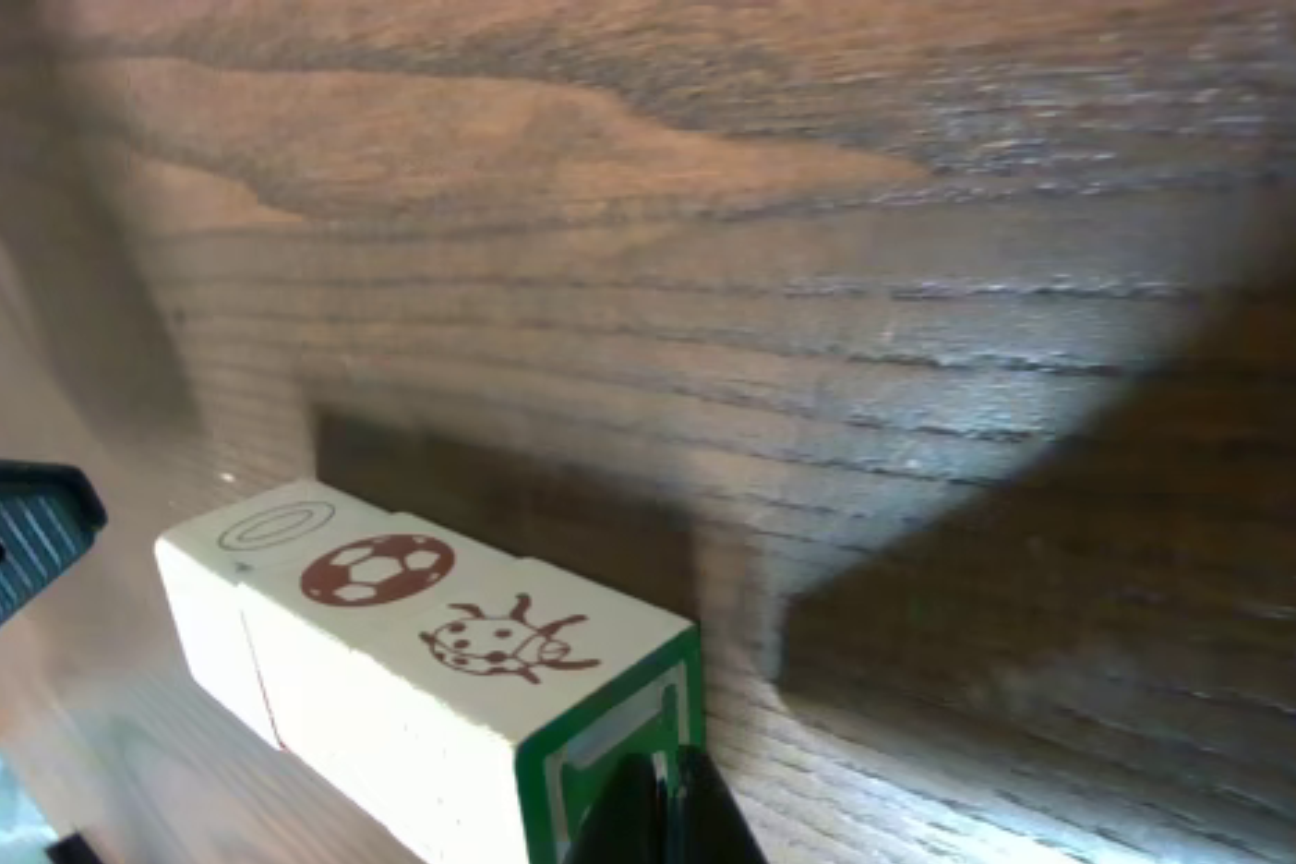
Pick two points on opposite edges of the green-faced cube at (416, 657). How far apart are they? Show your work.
Physical size ≈ 3.9 cm
Edge pixels: (325, 777), (499, 551)
Size in the image = √((499 - 325)² + (777 - 551)²) = 285 px
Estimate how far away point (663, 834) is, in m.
0.079
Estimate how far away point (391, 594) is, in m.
0.121
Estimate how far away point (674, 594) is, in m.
0.109
